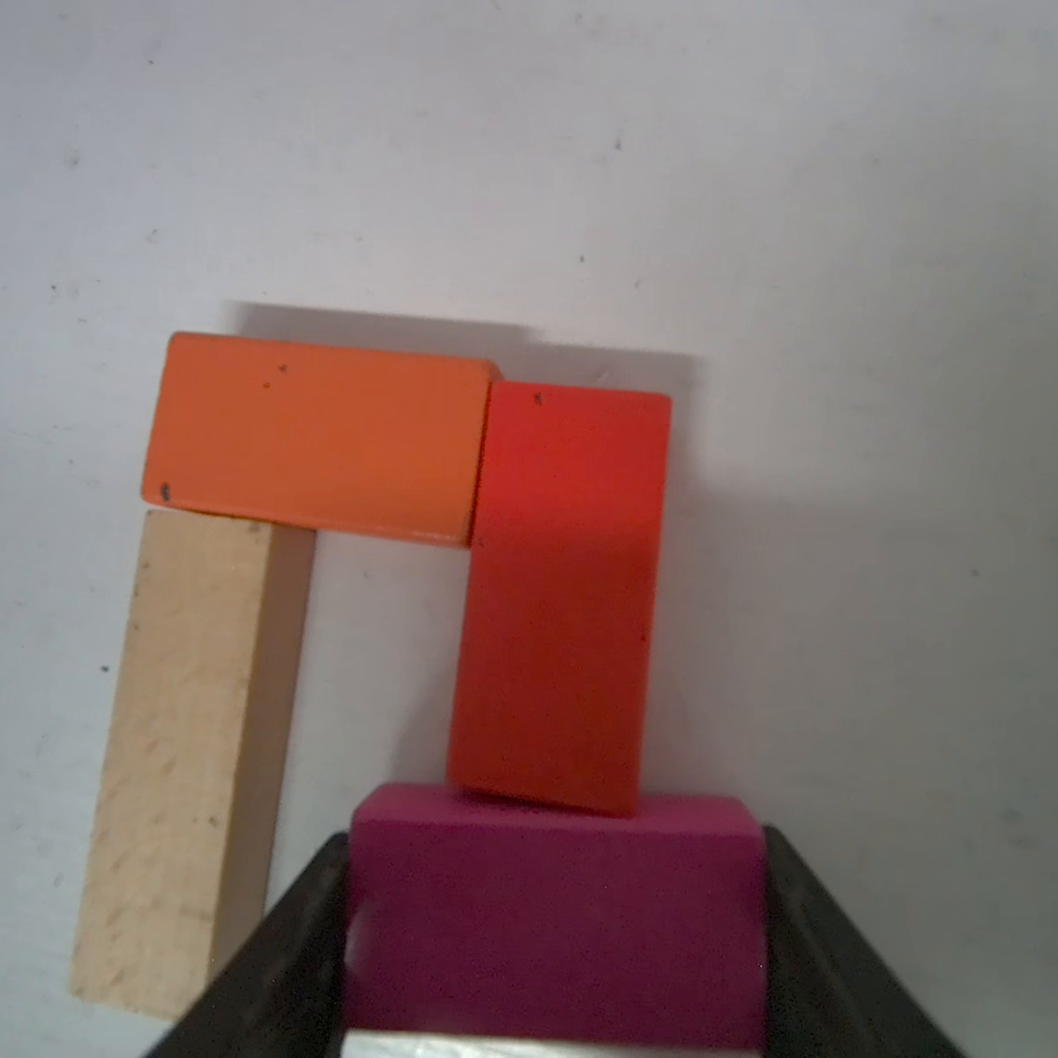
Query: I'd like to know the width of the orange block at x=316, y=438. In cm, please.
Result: around 2.9 centimeters
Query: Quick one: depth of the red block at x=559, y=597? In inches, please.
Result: around 3.6 inches
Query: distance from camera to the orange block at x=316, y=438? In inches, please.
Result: around 3.9 inches
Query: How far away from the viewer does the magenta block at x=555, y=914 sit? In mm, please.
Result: around 81 millimeters
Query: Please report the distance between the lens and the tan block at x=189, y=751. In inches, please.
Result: around 3.9 inches
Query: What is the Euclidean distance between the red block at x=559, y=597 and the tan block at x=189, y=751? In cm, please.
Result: around 6.7 centimeters
